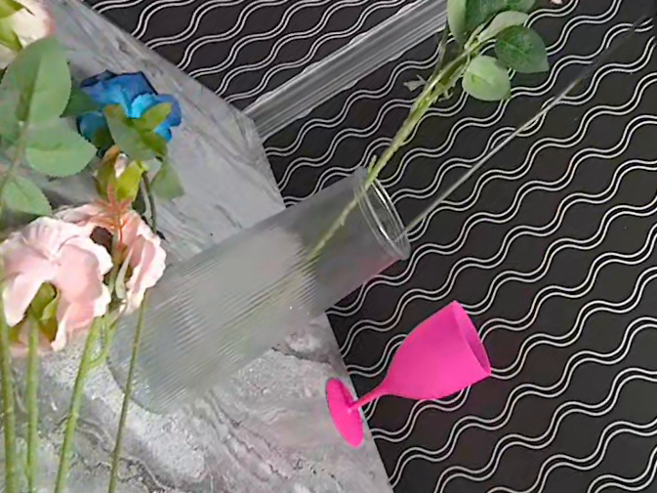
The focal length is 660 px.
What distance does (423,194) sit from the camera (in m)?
0.862

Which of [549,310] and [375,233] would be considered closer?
[375,233]

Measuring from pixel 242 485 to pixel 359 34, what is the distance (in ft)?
2.055

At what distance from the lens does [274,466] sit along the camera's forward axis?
570mm

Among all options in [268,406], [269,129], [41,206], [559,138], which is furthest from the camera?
[269,129]

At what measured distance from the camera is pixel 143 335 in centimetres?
49.1

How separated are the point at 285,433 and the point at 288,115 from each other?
49.1cm

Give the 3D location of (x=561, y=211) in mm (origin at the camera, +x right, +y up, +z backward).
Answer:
(293, 42, -776)

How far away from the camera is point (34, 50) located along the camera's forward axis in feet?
1.385

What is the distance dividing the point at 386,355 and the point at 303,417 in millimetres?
234

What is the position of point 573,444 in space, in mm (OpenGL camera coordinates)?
(288, -213, -740)

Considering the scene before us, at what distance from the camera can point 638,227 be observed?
0.731 metres

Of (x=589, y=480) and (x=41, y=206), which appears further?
(x=589, y=480)

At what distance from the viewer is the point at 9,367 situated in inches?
14.63

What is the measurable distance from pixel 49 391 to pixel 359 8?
2.164 ft

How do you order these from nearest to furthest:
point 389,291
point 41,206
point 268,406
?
point 41,206 → point 268,406 → point 389,291

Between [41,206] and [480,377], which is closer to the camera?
[41,206]

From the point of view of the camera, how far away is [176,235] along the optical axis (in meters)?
0.601

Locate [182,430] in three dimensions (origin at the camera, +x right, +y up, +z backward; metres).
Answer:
(-0.093, -0.114, -0.494)

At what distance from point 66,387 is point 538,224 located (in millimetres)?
556

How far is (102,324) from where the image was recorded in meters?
0.425

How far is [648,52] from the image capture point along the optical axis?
74.8 cm

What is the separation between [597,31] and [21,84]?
2.167 feet
